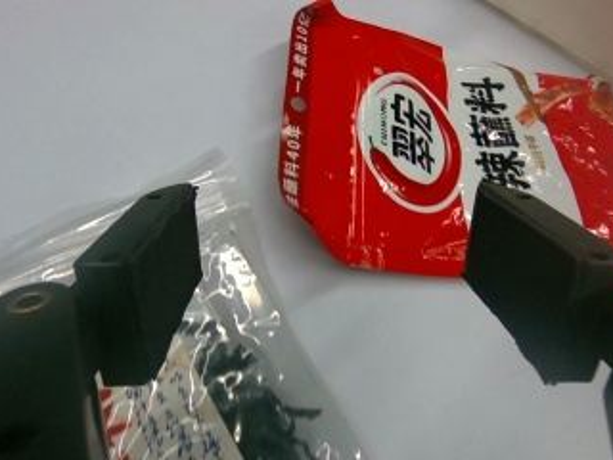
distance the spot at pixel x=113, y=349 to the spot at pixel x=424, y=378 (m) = 0.138
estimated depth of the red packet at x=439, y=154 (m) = 0.230
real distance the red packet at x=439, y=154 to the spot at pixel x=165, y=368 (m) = 0.174
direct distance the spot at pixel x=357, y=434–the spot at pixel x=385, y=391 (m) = 0.021
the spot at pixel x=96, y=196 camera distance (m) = 0.195
